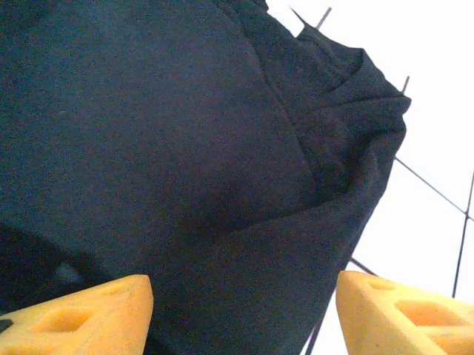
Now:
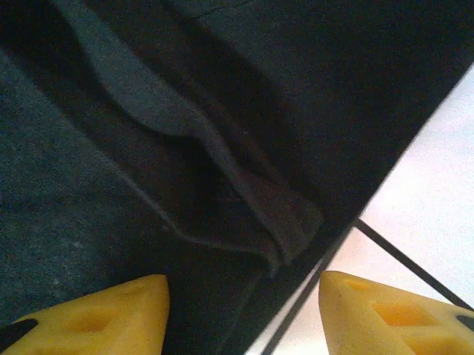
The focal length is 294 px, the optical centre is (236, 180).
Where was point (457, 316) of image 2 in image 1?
on the gripper
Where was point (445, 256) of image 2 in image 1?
out of view
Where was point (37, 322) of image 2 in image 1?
on the gripper
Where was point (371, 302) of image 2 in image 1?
on the gripper
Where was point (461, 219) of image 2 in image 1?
out of view
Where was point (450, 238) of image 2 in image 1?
out of view
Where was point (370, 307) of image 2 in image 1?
on the gripper
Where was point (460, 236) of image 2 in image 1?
out of view
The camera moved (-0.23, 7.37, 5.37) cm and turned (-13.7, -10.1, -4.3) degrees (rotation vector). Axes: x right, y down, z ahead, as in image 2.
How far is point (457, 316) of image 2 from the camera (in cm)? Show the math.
Match in image 1: it moves with the camera, so can't triangulate
Estimated depth ≈ 6.1 cm
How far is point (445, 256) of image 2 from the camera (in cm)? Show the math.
Match in image 1: out of view, so can't triangulate
Estimated depth ≈ 13.0 cm
